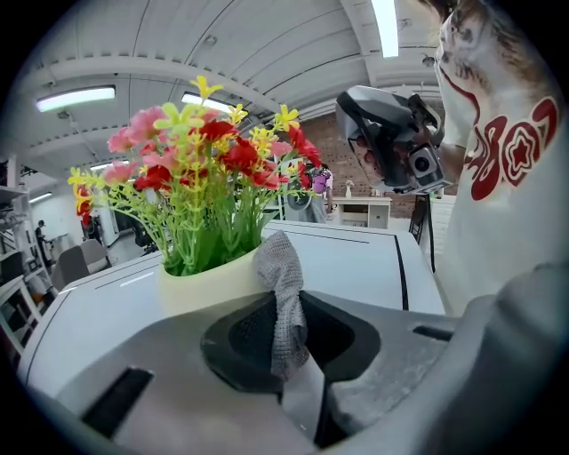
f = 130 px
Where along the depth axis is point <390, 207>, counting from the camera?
2.210 m

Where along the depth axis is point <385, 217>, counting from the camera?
2.009 m

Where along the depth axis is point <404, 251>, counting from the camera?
0.224 m

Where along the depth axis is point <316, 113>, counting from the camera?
2.290 m

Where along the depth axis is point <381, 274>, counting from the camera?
0.173 m

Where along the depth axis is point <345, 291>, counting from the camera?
0.156 m

